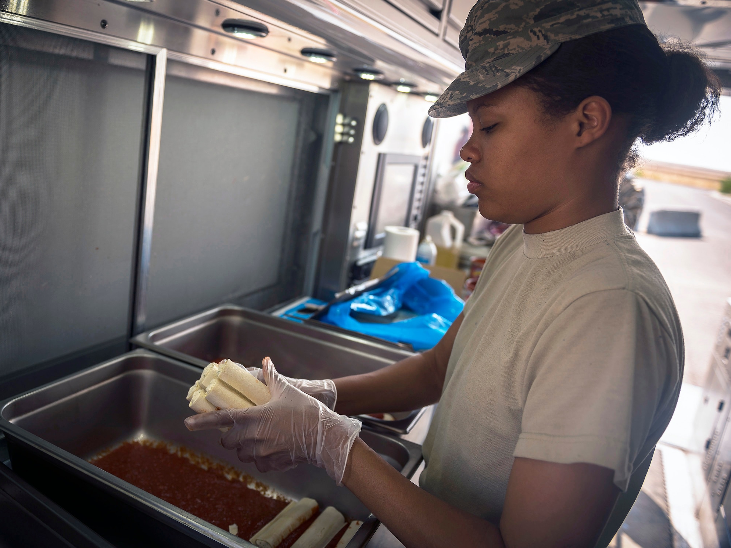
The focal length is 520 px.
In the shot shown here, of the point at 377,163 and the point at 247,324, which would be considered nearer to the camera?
the point at 247,324

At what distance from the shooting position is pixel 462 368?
106 cm

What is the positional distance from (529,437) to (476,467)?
0.86 ft

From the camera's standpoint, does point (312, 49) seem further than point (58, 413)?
Yes

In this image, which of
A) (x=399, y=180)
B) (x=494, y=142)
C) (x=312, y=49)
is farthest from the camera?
(x=399, y=180)

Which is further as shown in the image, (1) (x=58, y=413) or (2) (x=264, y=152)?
(2) (x=264, y=152)

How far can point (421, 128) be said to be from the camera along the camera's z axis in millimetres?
3281

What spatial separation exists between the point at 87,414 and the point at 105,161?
2.42 feet

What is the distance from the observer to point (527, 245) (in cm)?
101

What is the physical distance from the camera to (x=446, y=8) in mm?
1902

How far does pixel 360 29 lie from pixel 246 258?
1.30 m

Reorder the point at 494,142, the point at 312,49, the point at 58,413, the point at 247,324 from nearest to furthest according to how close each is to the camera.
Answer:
the point at 494,142 → the point at 58,413 → the point at 312,49 → the point at 247,324

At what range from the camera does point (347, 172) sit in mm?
2676

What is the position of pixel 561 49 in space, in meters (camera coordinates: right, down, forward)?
(0.31, -0.36, 0.83)

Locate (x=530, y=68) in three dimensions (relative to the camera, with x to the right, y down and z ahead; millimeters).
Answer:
(262, -326, 828)

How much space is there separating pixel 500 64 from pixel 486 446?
67cm

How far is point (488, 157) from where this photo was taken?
91cm

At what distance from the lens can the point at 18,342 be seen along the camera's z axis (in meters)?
1.42

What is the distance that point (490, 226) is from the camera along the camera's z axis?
4526 millimetres

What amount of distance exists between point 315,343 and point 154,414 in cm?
64

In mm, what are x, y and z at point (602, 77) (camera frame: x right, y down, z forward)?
(372, -308, 817)

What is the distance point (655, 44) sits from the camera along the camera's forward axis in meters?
0.86

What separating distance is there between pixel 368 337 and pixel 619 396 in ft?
4.50
